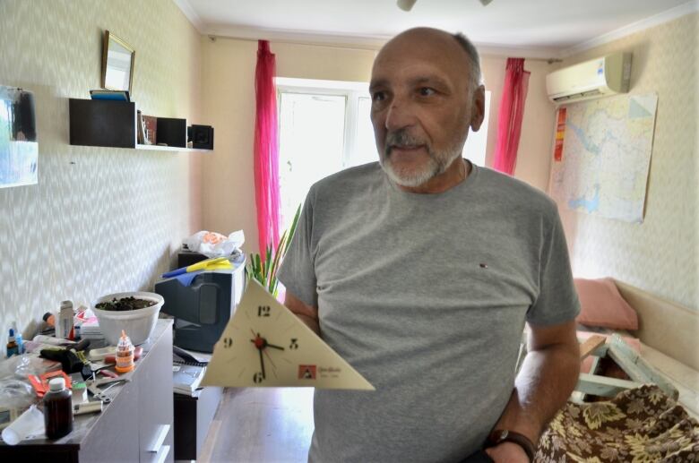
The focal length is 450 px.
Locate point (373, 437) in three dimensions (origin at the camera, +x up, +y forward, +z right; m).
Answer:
(-0.39, 0.86, 0.05)

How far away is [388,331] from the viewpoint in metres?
0.87

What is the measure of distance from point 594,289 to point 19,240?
3569 mm

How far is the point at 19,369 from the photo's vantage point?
1.23m

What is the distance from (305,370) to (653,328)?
3375mm

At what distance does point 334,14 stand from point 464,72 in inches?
110

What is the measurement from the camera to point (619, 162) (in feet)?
11.7

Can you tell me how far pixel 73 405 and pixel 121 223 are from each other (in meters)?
1.23

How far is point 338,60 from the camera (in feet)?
13.4

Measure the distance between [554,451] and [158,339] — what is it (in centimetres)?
167

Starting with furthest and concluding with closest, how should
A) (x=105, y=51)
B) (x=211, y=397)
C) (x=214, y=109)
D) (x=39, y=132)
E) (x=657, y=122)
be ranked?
(x=214, y=109) > (x=657, y=122) > (x=211, y=397) > (x=105, y=51) > (x=39, y=132)

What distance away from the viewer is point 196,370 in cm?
247

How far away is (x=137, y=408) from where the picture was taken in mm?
1465

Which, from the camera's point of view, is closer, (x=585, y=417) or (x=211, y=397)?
(x=585, y=417)

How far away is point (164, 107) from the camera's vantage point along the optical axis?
2.89 metres

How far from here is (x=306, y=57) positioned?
13.3 feet

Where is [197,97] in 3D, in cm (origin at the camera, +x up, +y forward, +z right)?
(114, 387, -129)

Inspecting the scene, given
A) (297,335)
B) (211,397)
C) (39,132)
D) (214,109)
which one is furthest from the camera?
(214,109)

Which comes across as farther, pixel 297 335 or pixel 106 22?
pixel 106 22

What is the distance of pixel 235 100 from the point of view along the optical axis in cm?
408

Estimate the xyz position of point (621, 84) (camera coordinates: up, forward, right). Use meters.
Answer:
(1.13, 3.51, 2.10)

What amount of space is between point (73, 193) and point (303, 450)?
1809 millimetres

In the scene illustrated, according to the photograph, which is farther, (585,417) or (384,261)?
(585,417)
